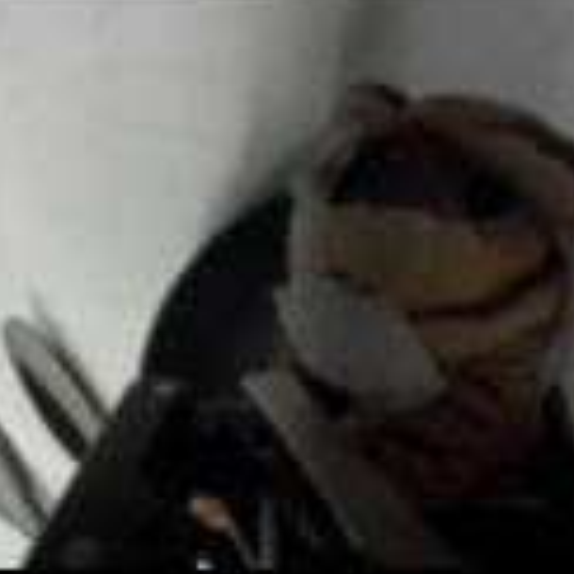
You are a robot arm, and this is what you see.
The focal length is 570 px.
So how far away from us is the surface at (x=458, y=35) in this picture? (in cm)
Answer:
21.9 cm, roughly.
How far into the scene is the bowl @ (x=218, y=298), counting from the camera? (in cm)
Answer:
Estimated at 21.7 cm.
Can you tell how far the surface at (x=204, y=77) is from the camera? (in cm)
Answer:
The surface at (x=204, y=77) sits about 22.6 cm away.
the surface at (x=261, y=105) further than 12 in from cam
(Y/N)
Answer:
N
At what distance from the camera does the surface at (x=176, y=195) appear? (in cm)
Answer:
That's 23.8 cm.
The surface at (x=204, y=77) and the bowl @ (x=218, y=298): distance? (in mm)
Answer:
89 mm or so.
